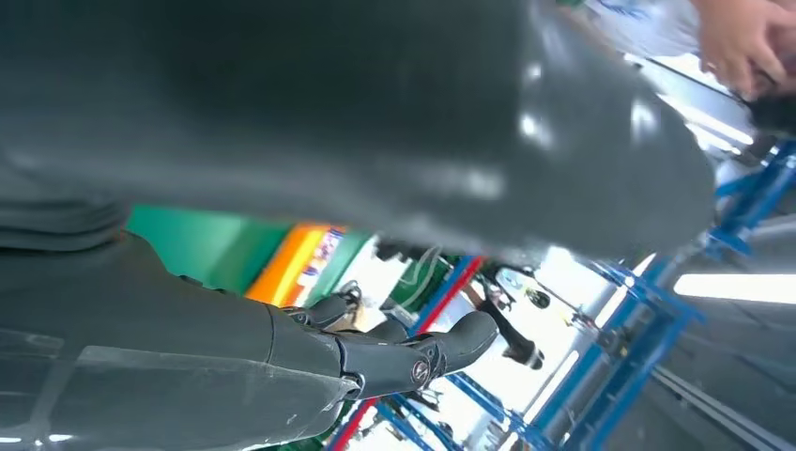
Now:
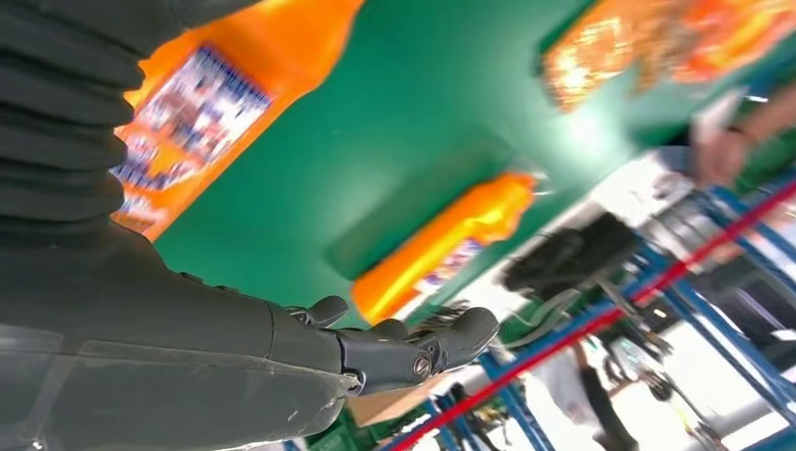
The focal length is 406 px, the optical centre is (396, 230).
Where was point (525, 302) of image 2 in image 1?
[405, 266]
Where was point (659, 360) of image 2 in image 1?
[532, 275]
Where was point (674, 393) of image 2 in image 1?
[550, 297]
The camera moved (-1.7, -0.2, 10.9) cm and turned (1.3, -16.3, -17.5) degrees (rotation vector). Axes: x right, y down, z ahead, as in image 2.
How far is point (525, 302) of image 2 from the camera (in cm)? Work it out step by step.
Same point in image 1: (405, 266)
Lens distortion: small
With the camera's turn undone = (405, 266) rotated by (-1.3, 16.3, 17.5) degrees = (509, 296)
Disparity in x = 509 - 525 = -16 px
Pixels from centre = 509 - 396 = 113 px
Depth = (focal length * move right - pixels from centre * move ahead) / disparity = (406 * (-1.7) - 113 * 10.9) / (-16) = (-690.2 - 1231.7) / (-16) = -1921.9 / (-16) = 120.1 cm
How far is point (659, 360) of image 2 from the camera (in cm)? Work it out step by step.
Same point in image 1: (532, 275)
Lens distortion: small
With the camera's turn undone = (532, 275) rotated by (-1.3, 16.3, 17.5) degrees = (651, 356)
Disparity in x = 651 - 659 = -8 px, too small to triangulate
Depth ~ 362.0 cm
